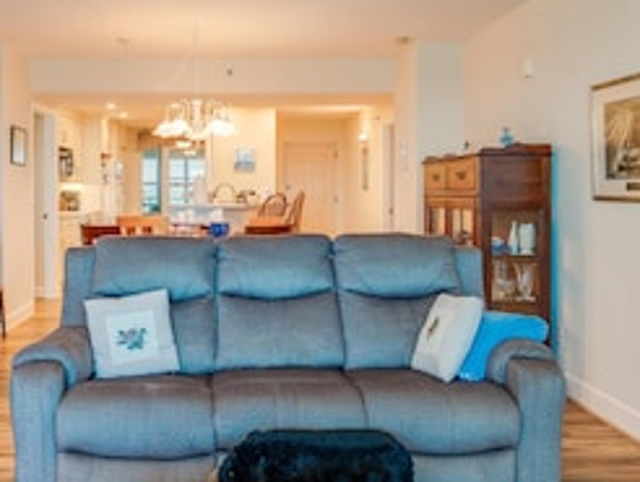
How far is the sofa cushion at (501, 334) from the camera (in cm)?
314.5
